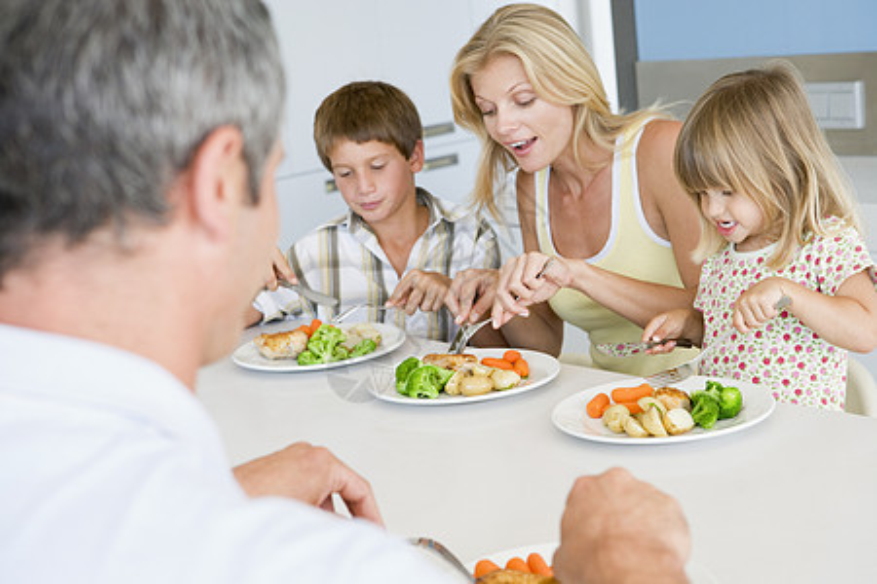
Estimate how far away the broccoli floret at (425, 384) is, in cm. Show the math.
Edge pixels: (398, 391), (453, 372)
True size ≈ 8.8 cm
Size in the image = √((453 - 398)² + (391 - 372)²) = 58 px
Focal length ≈ 1080 px
Depth = focal length × true size / size in the image = 1080 × 8.8 / 58 = 163.9 cm
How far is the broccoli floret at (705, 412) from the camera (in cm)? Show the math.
Edge pixels: (704, 391), (704, 429)
True size ≈ 4.9 cm
Size in the image = 429 - 391 = 38 px
Depth = focal length × true size / size in the image = 1080 × 4.9 / 38 = 139.3 cm
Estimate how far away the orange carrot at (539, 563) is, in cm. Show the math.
Edge pixels: (530, 553), (549, 576)
True size ≈ 2.8 cm
Size in the image = √((549 - 530)² + (576 - 553)²) = 30 px
Depth = focal length × true size / size in the image = 1080 × 2.8 / 30 = 100.8 cm
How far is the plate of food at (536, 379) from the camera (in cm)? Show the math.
Edge pixels: (370, 392), (560, 362)
True size ≈ 29.9 cm
Size in the image = √((560 - 370)² + (392 - 362)²) = 192 px
Depth = focal length × true size / size in the image = 1080 × 29.9 / 192 = 168.2 cm
